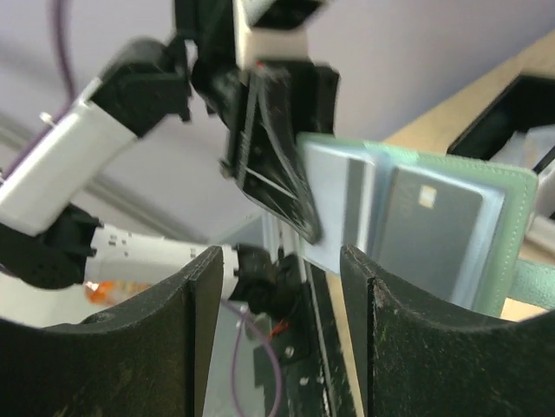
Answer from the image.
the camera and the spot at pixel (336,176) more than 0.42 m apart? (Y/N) N
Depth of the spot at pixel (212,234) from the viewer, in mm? About 890 mm
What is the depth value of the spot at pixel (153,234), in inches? About 32.2 in
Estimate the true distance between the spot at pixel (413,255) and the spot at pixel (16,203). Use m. About 0.371 m
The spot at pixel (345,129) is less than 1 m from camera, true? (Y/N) Y
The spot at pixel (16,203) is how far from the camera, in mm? About 336 mm
